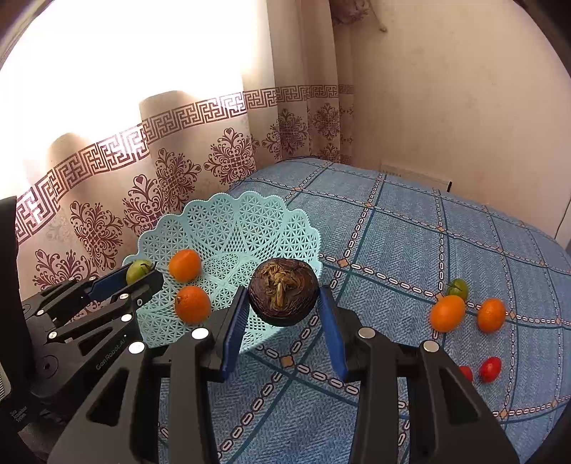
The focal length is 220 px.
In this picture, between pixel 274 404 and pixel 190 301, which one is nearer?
pixel 274 404

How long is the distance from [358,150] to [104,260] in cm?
120.2

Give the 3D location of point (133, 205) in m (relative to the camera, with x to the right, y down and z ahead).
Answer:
(-0.222, -0.045, 0.270)

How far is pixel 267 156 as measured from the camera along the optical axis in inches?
21.49

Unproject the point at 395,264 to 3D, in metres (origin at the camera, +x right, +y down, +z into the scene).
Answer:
(0.135, 0.035, 0.241)

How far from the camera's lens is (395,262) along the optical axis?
0.24 m

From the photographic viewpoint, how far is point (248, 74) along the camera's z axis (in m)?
0.41

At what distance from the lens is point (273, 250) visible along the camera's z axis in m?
0.26

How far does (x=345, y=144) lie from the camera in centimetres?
105.8

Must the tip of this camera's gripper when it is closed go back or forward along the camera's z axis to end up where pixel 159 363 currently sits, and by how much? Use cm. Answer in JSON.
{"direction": "back", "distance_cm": 6.9}

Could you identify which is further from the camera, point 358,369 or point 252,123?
point 252,123

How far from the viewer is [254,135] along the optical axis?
510 mm

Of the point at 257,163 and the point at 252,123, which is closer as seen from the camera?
the point at 252,123

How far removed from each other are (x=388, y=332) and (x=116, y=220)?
0.42m

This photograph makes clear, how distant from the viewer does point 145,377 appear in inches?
2.00

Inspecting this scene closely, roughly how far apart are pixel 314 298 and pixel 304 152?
615 mm

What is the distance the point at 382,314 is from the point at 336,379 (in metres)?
0.08

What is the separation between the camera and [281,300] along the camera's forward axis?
104 mm

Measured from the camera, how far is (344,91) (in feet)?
2.87

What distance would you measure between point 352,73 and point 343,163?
50.4 centimetres

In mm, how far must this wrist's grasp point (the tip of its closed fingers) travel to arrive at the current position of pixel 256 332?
71

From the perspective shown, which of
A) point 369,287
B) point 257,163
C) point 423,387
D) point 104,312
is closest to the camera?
point 423,387

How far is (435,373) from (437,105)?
116.3cm

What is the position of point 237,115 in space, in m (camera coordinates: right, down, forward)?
(-0.090, -0.236, 0.382)

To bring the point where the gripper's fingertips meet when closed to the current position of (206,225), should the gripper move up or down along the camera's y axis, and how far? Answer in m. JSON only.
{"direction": "up", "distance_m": 0.050}

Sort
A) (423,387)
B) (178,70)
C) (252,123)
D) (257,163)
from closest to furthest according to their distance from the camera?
(423,387)
(178,70)
(252,123)
(257,163)

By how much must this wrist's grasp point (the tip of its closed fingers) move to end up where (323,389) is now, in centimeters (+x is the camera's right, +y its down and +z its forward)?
(3.2, 9.0, 1.8)
